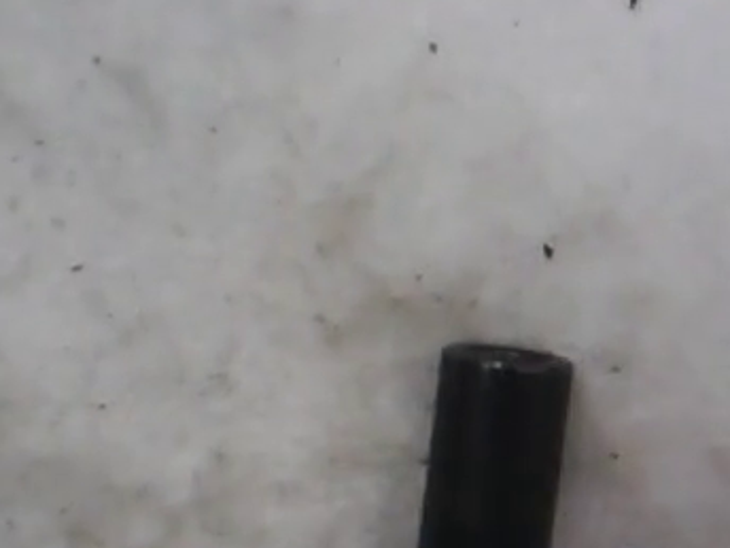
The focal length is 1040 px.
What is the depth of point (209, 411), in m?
0.146
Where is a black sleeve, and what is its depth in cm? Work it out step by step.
Position in the image: (495, 481)
Endpoints: (427, 475), (556, 490)
Size in pixels = √((556 − 427)² + (490 − 475)²) = 130 px
Real size ≈ 1.7 cm
Distance = focal length × real size ÷ size in pixels = 1040 × 1.7 ÷ 130 = 13.6 cm
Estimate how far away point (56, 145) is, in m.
0.141
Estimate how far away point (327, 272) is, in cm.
14.4
